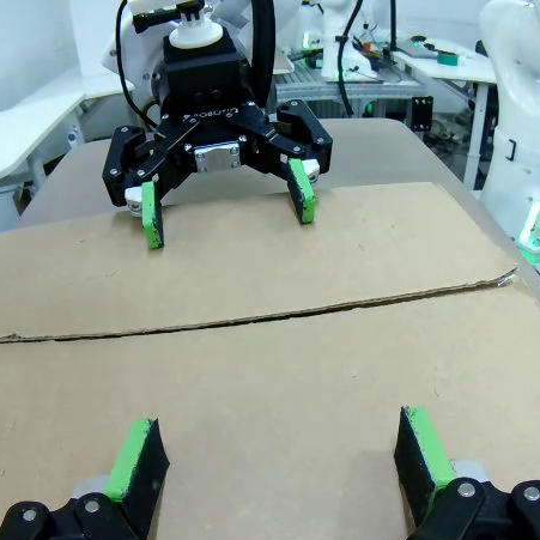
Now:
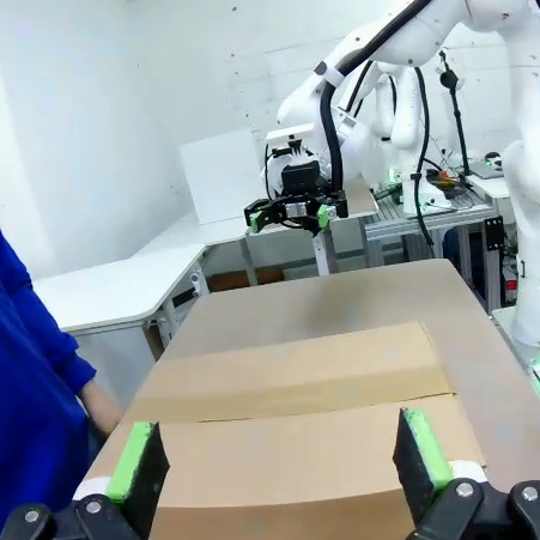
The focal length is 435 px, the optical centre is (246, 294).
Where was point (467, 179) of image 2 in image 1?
[393, 54]
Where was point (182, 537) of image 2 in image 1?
out of view
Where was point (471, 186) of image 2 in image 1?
[395, 62]
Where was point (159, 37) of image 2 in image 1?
out of view
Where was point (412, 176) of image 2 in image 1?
[337, 38]
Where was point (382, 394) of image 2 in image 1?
[426, 313]
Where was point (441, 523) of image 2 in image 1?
on the gripper
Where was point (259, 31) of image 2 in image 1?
out of view
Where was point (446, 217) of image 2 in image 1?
[370, 87]
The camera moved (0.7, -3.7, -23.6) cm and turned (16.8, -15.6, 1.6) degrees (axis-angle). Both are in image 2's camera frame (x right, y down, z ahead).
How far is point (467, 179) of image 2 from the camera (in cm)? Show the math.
Match in image 1: (393, 54)
Lens distortion: too large to triangulate
Depth ≈ 197.2 cm
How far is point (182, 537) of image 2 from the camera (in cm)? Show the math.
Match in image 1: out of view, so can't triangulate
Depth ≈ 34.3 cm
